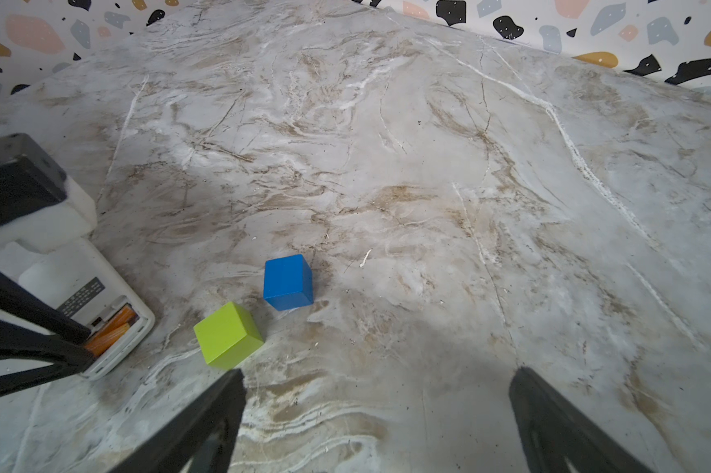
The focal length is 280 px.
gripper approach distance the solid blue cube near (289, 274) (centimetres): 11
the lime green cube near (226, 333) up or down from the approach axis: down
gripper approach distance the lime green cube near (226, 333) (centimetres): 8
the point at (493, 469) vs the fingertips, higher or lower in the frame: lower
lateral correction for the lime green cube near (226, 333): left
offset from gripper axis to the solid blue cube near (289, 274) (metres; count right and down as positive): (-0.07, 0.04)
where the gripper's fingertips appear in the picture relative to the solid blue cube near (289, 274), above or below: below
